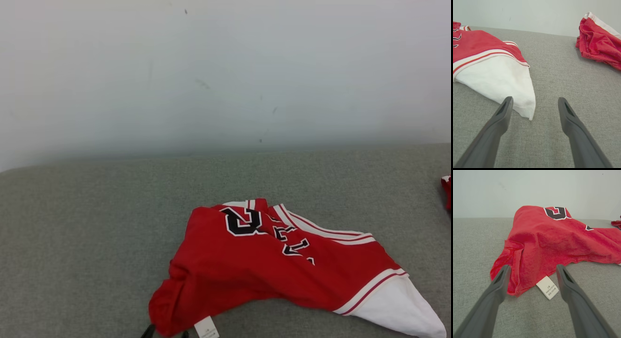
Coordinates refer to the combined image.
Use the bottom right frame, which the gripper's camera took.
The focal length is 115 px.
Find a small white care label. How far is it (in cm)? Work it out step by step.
Position in the image: (548, 287)
Endpoints: (541, 279), (554, 295)
Span in the image = √((554 - 541)² + (295 - 279)²) = 21 px
Actual span ≈ 3.0 cm
Depth = focal length · actual span / span in the image = 115 · 3.0 / 21 = 16.4 cm
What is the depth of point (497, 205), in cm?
54.0
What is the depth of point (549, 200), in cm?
60.8
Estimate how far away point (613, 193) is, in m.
0.720
